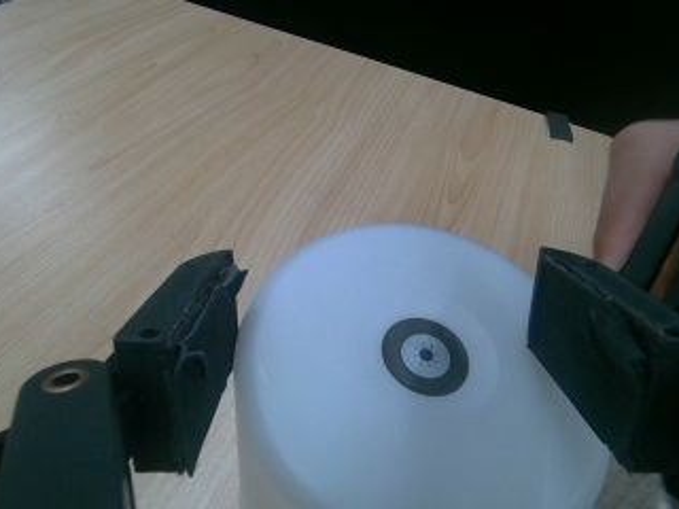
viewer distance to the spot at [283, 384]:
8 cm
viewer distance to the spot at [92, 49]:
40 cm
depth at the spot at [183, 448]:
7 cm
